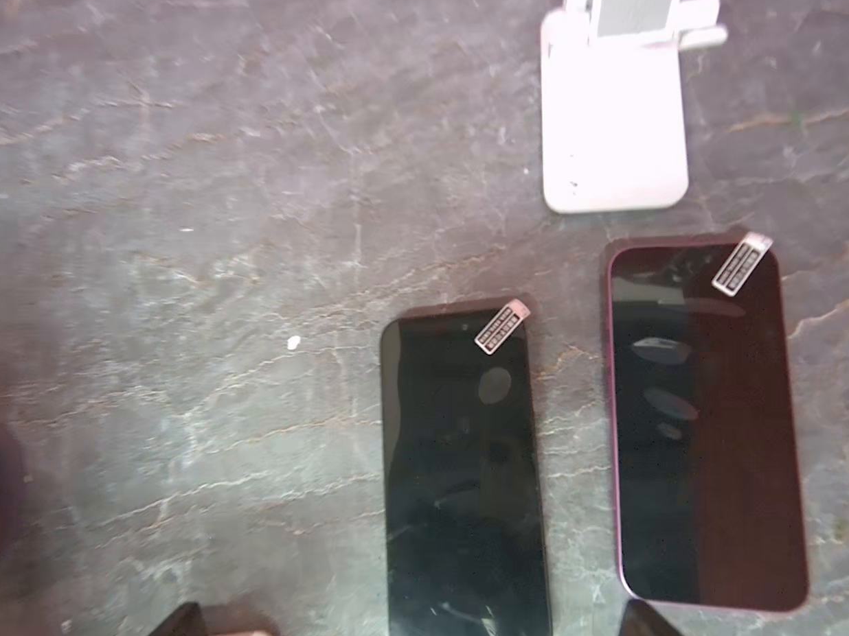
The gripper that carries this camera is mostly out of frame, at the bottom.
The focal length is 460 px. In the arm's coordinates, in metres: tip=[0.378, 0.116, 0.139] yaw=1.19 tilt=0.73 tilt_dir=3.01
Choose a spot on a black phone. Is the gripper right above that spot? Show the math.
Black phone: pixel (466, 549)
Spot straight below the gripper: (458, 552)
Gap right in the image ≈ 0.003 m
Gap up in the image ≈ 0.001 m
Image right, in the arm's axes = (cos(yaw), sin(yaw)) = (cos(1.19), sin(1.19)) = (0.372, 0.928)
Image up, in the arm's axes = (-sin(yaw), cos(yaw)) = (-0.928, 0.372)
Move = gap right · image right + gap up · image up = 0.003 · (0.372, 0.928) + 0.001 · (-0.928, 0.372) = (0.000, 0.003) m
Target = tip + move = (0.378, 0.116) + (0.000, 0.003) = (0.378, 0.119) m
Length of the move = √(0.000² + 0.003²) = 0.003 m
Lined up (within 0.02 m)? 0.003 < 0.02, so yes
